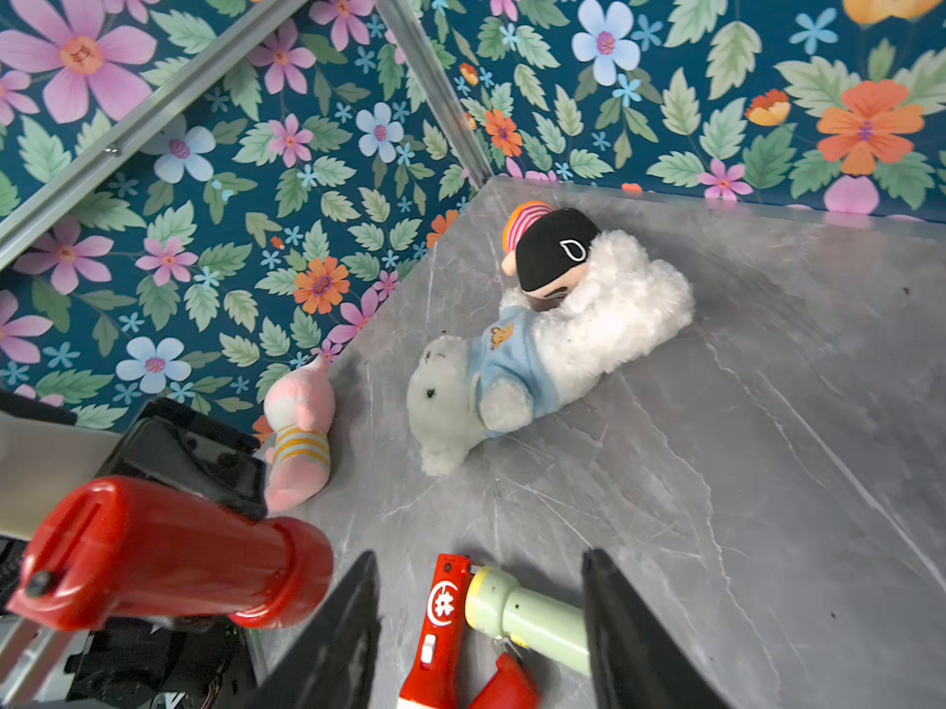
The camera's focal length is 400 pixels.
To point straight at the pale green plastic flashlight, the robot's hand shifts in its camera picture down.
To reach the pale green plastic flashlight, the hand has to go right.
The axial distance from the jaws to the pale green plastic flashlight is 132 mm.
